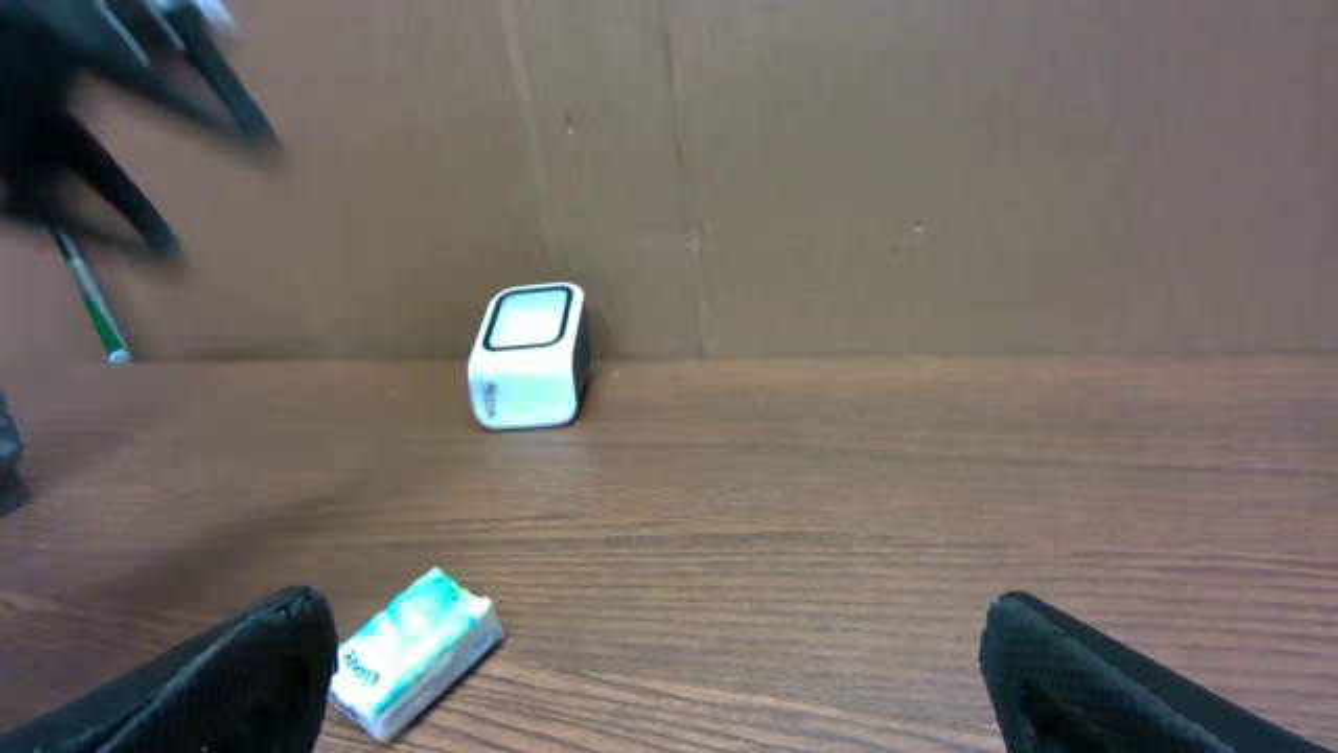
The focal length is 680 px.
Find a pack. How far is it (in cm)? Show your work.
Pixel: (414, 649)
Endpoints: (377, 613), (446, 689)
Apparent size = √((446 - 377)² + (689 - 613)²) = 103 px
Real size ≈ 5.1 cm
Depth = focal length × real size / apparent size = 680 × 5.1 / 103 = 33.7 cm
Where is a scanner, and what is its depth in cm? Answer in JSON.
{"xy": [529, 358], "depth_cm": 55.3}
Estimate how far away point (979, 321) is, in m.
0.580
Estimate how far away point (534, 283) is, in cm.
68.7
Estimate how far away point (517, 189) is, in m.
0.648
